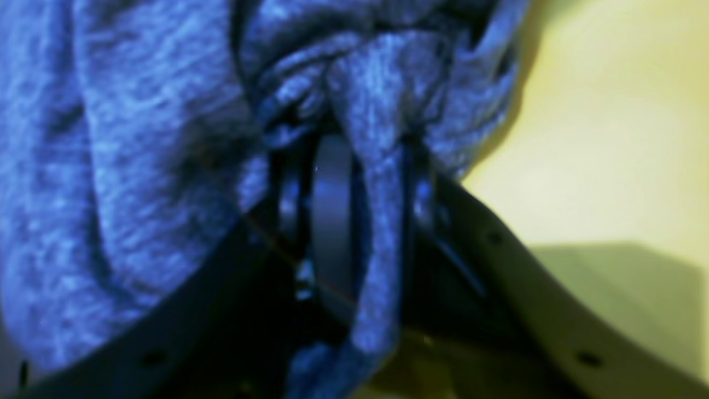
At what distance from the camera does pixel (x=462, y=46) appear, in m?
0.096 metres

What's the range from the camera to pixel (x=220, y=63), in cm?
9.8 centimetres

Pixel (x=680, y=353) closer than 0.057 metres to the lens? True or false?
false

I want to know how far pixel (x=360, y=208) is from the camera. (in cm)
9.1 centimetres

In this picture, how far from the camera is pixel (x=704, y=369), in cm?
8.8 centimetres

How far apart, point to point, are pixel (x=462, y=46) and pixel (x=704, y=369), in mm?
82 millimetres

